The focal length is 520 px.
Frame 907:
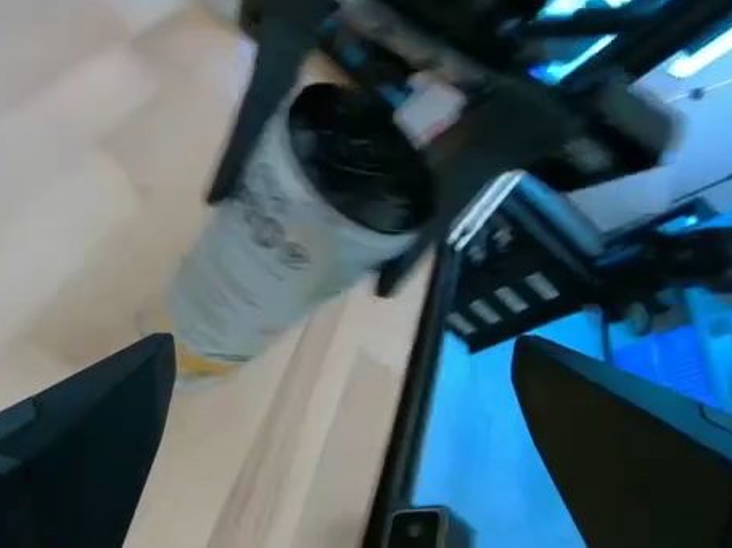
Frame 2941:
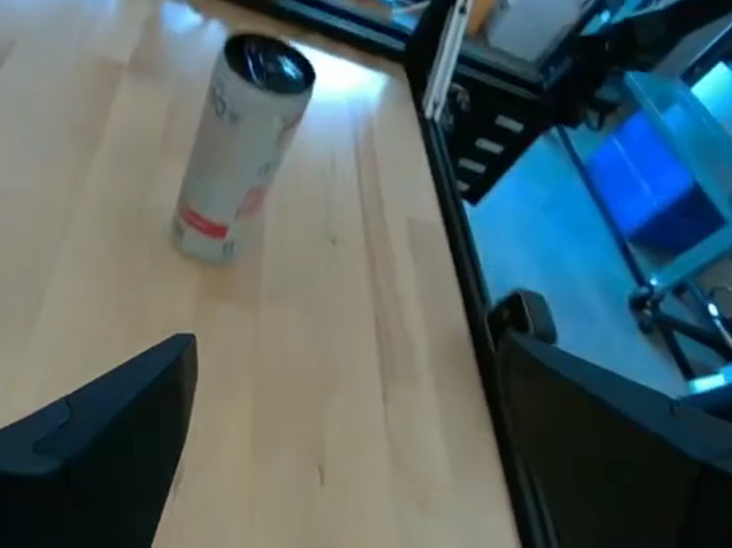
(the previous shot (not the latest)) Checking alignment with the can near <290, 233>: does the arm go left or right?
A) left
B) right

A) left

